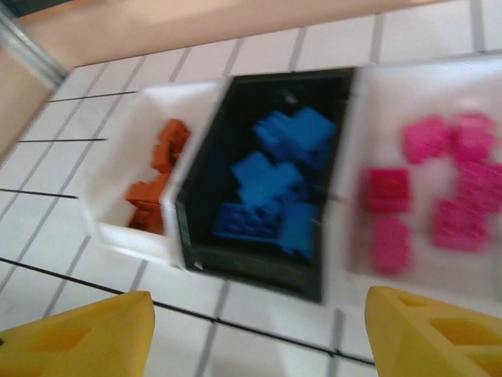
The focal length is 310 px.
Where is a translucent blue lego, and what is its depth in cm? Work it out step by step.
Location: (295, 239)
Opposite edges: (294, 253), (304, 203)
Span in pixels = sqrt((304 - 294)^2 + (253 - 203)^2) = 51 px
Real span ≈ 4.1 cm
Distance = focal length * real span / span in pixels = 310 * 4.1 / 51 = 24.9 cm
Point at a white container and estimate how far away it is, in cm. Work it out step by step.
Location: (192, 104)
Opposite edges: (125, 253), (166, 86)
Span in pixels = sqrt((166 - 125)^2 + (253 - 86)^2) = 172 px
Real span ≈ 18.1 cm
Distance = focal length * real span / span in pixels = 310 * 18.1 / 172 = 32.6 cm
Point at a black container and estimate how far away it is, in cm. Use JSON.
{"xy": [262, 265], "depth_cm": 22.8}
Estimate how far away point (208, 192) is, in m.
0.268
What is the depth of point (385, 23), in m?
0.378
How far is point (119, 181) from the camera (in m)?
0.331
